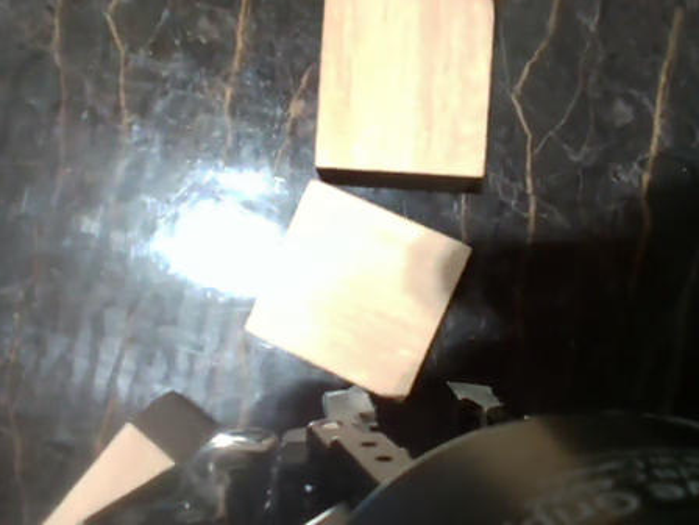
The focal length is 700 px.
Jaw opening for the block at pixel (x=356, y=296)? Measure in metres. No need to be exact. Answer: 0.05 m.
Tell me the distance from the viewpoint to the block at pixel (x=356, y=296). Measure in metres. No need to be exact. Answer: 0.20 m.
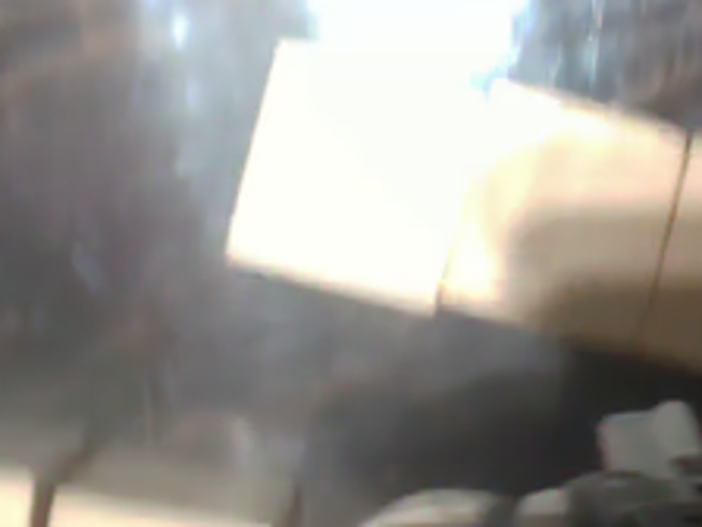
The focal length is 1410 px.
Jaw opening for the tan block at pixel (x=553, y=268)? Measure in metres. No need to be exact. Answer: 0.05 m.
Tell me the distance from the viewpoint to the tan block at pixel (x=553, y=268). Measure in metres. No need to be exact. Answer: 0.33 m.
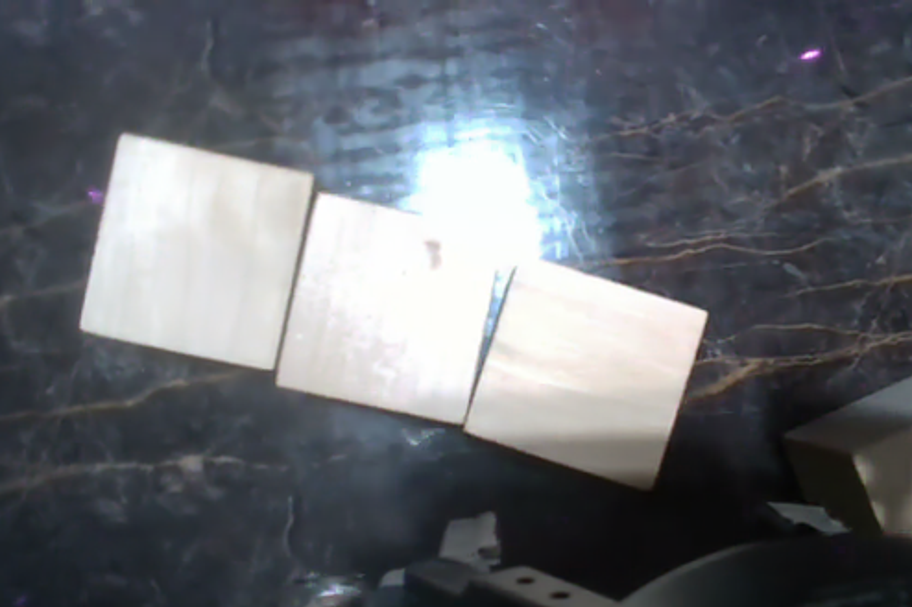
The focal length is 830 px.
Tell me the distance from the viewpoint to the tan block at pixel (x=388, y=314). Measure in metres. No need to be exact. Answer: 0.21 m.
